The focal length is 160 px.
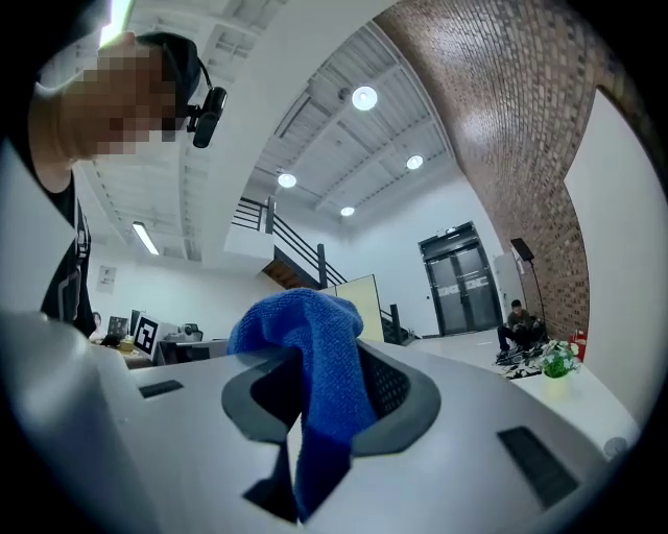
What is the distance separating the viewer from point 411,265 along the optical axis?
5139mm

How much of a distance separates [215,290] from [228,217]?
8.307 ft

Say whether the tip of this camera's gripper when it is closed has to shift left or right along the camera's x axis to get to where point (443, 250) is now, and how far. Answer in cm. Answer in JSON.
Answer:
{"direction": "right", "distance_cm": 352.7}

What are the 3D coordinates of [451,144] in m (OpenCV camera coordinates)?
(3.479, -3.531, 3.362)

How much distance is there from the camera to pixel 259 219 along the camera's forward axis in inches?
135.37

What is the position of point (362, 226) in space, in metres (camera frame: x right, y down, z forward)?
(1.270, -1.623, 6.871)

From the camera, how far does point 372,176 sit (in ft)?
17.940

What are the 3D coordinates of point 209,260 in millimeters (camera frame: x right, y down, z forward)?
(-2646, -62, 2832)

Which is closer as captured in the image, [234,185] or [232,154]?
[232,154]

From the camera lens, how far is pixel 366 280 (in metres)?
2.654

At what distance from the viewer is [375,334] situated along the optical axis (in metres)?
2.372

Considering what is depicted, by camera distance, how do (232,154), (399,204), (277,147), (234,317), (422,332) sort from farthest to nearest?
(399,204)
(422,332)
(277,147)
(234,317)
(232,154)

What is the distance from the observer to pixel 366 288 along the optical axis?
263.1 centimetres

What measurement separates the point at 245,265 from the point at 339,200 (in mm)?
4816

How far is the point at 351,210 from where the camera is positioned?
5773mm

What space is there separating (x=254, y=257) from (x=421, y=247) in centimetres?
505.6

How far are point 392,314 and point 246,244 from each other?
13.039 ft

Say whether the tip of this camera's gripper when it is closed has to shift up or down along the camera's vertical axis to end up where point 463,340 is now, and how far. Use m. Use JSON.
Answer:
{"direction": "down", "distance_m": 1.952}

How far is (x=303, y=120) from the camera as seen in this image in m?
3.310

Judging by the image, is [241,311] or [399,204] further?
[399,204]

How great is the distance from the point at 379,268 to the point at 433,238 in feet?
7.432

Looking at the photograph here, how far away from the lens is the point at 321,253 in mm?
4490

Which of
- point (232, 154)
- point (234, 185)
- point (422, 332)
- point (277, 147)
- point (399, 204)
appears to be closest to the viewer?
point (232, 154)

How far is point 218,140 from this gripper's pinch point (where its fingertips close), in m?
1.563

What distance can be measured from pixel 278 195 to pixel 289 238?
2.673 metres

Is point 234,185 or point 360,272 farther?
point 360,272

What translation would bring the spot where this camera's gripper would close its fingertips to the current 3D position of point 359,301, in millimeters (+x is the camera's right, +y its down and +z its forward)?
(451, 629, 2594)
